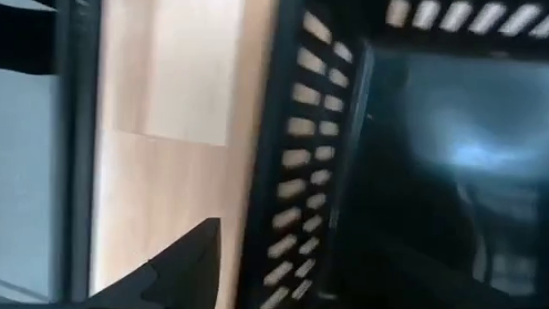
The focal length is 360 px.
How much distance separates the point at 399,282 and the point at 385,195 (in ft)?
0.20

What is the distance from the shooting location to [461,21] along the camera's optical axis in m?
0.11

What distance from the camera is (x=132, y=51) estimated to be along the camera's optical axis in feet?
0.49

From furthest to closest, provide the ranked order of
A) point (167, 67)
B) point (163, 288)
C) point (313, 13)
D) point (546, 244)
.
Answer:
point (167, 67)
point (546, 244)
point (313, 13)
point (163, 288)

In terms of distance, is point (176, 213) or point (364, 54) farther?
point (176, 213)

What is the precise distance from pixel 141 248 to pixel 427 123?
12.6 centimetres

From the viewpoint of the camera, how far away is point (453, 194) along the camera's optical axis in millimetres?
126

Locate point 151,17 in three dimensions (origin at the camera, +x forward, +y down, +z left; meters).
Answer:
(0.147, -0.057, 0.051)

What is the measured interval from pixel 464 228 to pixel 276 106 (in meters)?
0.09

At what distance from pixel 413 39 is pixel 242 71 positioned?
0.06m

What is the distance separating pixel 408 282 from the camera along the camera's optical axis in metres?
0.07

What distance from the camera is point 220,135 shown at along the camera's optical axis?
5.60 inches

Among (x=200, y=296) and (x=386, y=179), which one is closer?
(x=200, y=296)

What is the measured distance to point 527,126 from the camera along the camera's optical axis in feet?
0.39

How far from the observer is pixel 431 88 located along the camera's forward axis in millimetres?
125

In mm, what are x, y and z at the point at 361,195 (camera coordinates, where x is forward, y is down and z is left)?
(133, 15, -31)

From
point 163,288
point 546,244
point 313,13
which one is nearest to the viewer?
point 163,288

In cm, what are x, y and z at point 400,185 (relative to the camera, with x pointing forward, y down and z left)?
(13.0, 1.1, -4.4)

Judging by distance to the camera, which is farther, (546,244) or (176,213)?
(176,213)

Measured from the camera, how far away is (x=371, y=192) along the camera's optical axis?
0.434ft

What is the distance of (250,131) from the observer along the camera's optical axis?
0.453ft

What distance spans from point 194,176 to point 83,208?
0.06m
